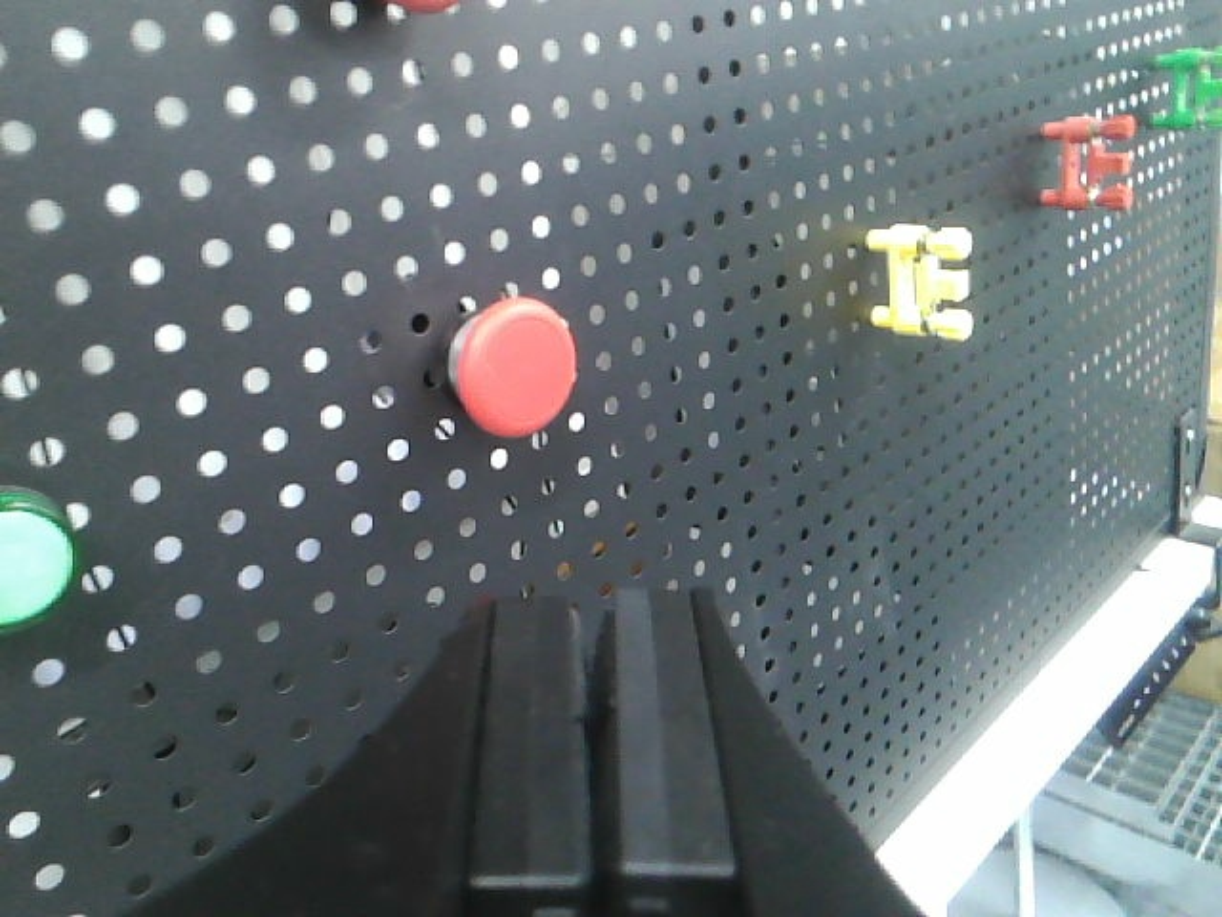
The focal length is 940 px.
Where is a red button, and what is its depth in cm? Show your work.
Position in the image: (516, 352)
Edges: (487, 307), (546, 425)
Apparent size = sqrt((546 - 487)**2 + (425 - 307)**2) = 132 px
Actual size ~ 3.7 cm
Distance = focal length * actual size / apparent size = 940 * 3.7 / 132 = 26.3 cm
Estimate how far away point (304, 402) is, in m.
0.249
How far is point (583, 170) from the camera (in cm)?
29.8
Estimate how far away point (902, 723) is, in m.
0.488
